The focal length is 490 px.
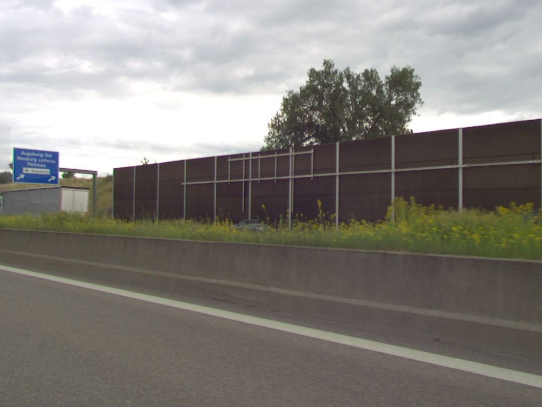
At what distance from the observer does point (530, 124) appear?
28470 millimetres

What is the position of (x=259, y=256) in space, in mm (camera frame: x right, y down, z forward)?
(-169, 778, 7446)

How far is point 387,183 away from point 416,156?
2.87 m

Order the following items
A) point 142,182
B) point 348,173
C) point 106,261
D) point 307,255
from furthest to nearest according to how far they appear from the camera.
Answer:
point 142,182 → point 348,173 → point 106,261 → point 307,255

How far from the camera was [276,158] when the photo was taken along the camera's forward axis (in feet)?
139

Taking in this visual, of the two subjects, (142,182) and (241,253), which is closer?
(241,253)

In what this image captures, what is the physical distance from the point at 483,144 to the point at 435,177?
3.75m

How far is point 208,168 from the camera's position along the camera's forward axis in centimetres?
4959

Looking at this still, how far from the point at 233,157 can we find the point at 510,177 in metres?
25.5

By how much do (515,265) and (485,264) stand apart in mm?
290

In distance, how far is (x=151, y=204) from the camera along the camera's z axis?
2227 inches

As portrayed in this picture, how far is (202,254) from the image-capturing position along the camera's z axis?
27.5 feet

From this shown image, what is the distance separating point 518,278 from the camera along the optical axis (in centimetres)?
486

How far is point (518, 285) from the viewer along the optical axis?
4857 mm

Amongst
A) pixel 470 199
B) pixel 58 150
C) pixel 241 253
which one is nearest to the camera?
pixel 241 253

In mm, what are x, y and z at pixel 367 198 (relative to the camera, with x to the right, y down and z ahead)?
(7254, -360, 36238)

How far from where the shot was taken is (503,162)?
96.8 ft

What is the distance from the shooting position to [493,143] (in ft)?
98.3

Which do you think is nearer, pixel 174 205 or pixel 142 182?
pixel 174 205

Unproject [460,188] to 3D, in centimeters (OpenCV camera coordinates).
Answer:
(1237, -97, 3141)

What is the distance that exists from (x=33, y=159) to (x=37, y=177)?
7.51 feet

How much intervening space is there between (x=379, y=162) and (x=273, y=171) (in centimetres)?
1075

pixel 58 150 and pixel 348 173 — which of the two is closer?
pixel 348 173
